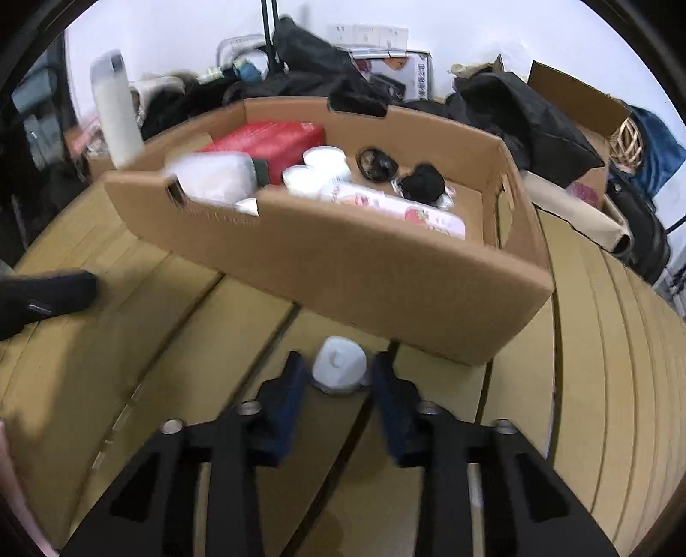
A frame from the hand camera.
**Question:** I wonder if the surface at (254,421) is further away from the camera than the surface at (272,365).
**Answer:** No

**Question:** I wonder if the surface at (455,171) is further away from the camera than the surface at (311,95).
**Answer:** No

**Question:** I wonder if the surface at (137,300) is further away from the camera than the surface at (255,111).
**Answer:** No

**Question:** Let me know the depth of the surface at (529,357).
**Answer:** 13.0 cm

**Question:** How far off is the surface at (529,357) from the surface at (455,171)?
**Answer:** 19.3 cm

**Question:** How far apart, point to point, are the surface at (254,421) and the surface at (255,111)?
**Answer:** 33.8 cm

**Question:** How far is the surface at (137,300) located from the surface at (311,95)?
**Answer:** 41.3 cm

